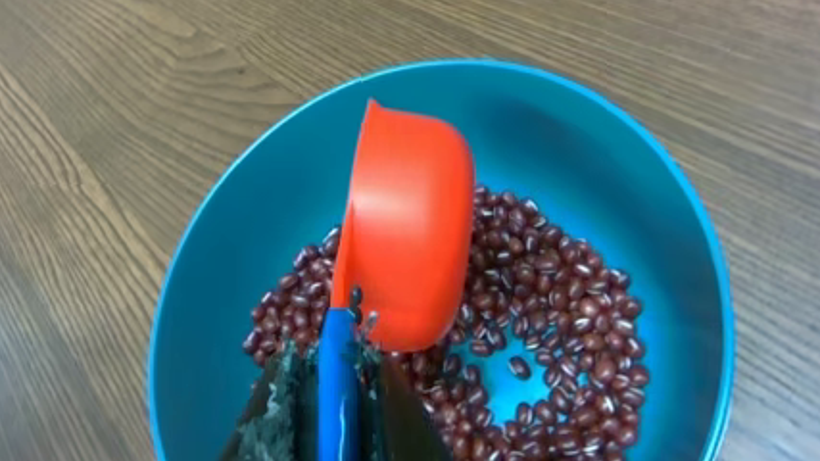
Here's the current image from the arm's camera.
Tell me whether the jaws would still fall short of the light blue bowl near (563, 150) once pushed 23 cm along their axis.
No
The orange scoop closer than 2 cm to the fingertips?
No
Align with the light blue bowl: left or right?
Right
